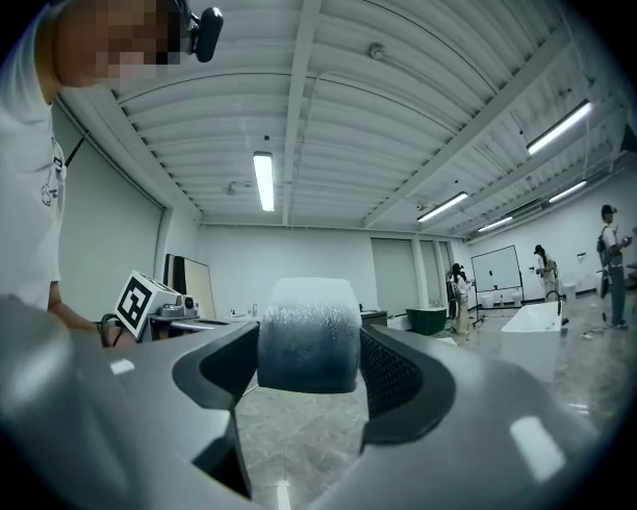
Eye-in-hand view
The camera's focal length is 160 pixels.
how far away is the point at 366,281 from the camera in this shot The camera is 384.6 centimeters from the point at 366,281.
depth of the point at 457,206 Close to 302.2 centimeters.
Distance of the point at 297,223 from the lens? Looks like 356.5 centimeters.
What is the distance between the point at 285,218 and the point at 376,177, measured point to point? 190.9 centimeters or so.
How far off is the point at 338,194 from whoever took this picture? It's 279.4 centimeters away.
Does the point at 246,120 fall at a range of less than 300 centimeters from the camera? Yes.
